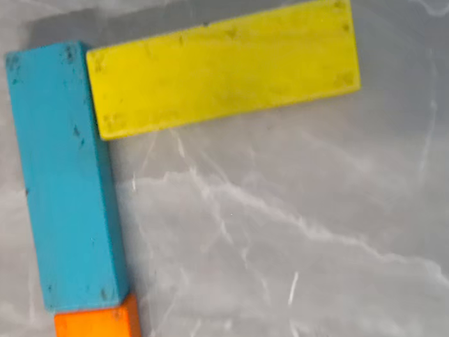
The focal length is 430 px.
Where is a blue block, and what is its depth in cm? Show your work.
Pixel: (66, 158)
Endpoints: (25, 185), (110, 171)
Apparent size = sqrt((110 - 25)^2 + (185 - 171)^2) = 86 px
Physical size: about 3.1 cm
Distance from the camera = focal length * physical size / apparent size = 430 * 3.1 / 86 = 15.5 cm
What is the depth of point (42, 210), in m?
0.16
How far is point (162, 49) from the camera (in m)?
0.15
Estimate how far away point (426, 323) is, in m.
0.16
